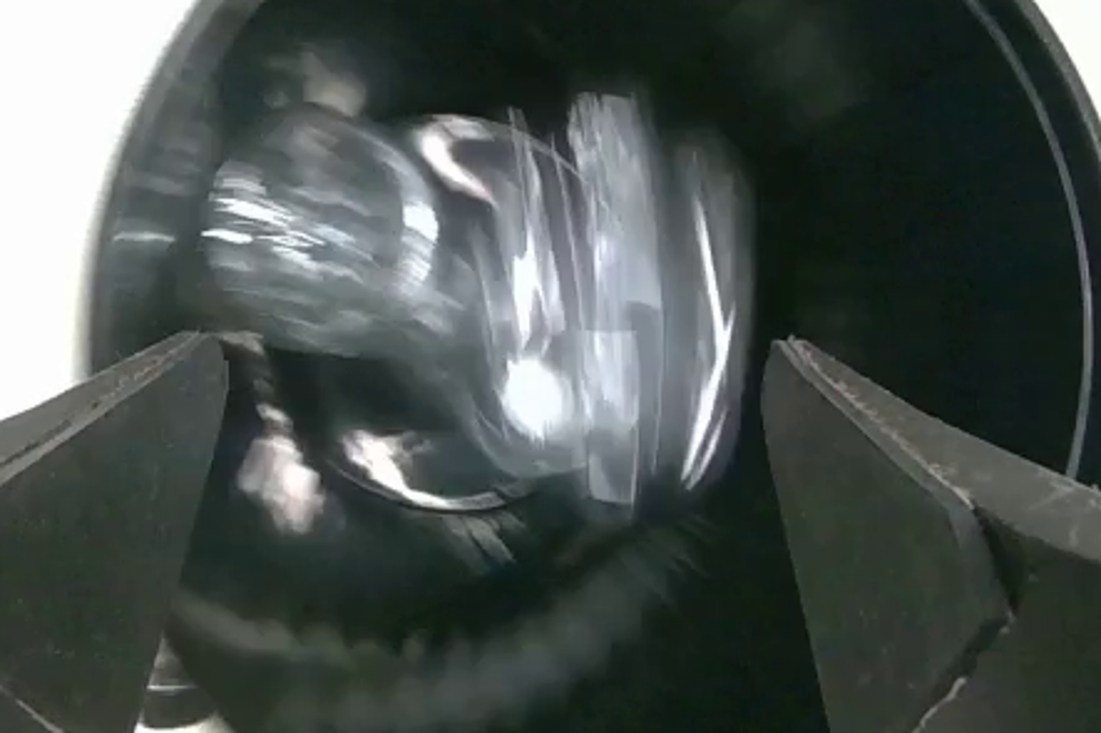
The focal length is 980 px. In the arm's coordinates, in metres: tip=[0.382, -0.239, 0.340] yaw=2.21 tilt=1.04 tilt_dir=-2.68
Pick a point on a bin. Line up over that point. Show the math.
Bin: at (990, 93)
Going straight down, the gripper lands at: (326, 372)
Gap right in the picture ≈ 0.142 m
Gap up in the picture ≈ 0.068 m
Picture right, in the arm's axes = (cos(yaw), sin(yaw)) = (cos(2.21), sin(2.21)) = (-0.597, 0.803)
Picture up, in the arm's axes = (-sin(yaw), cos(yaw)) = (-0.803, -0.597)
Move = gap right × picture right + gap up × picture up = 0.142 × (-0.597, 0.803) + 0.068 × (-0.803, -0.597) = (-0.139, 0.073) m
Target = tip + move = (0.382, -0.239) + (-0.139, 0.073) = (0.243, -0.166) m
Distance to move = √((-0.139)² + 0.073²) = 0.157 m
Lined up before moving (within 0.02 m)? 0.157 ≥ 0.02, so no
